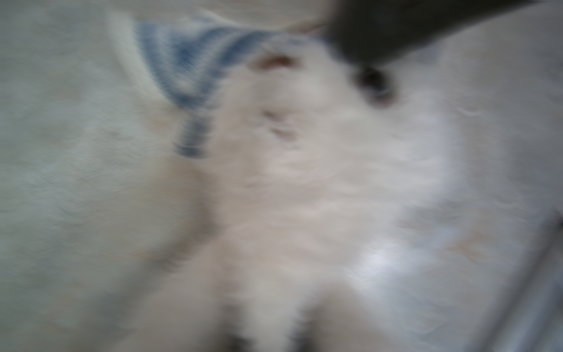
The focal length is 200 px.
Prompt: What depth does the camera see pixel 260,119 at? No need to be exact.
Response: 2 inches.

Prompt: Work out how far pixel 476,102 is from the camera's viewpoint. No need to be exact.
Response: 7 inches.

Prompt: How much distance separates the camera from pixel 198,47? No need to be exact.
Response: 4 inches.

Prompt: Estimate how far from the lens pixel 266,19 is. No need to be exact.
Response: 8 inches.

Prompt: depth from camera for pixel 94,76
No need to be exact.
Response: 7 inches.

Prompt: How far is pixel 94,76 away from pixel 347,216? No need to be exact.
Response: 10 inches.

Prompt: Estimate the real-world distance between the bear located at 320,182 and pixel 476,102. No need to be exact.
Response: 9 inches.

